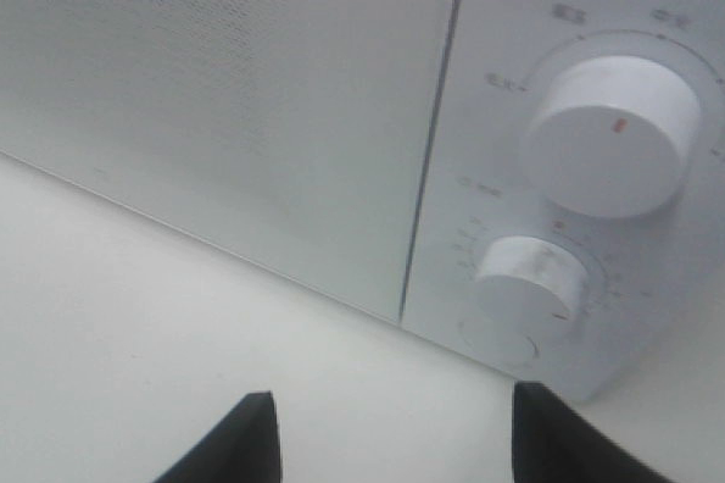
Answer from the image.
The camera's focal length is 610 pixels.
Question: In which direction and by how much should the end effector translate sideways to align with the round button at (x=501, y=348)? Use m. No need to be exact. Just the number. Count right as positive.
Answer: 0.05

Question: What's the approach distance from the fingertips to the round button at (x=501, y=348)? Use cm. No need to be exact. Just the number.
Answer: 14

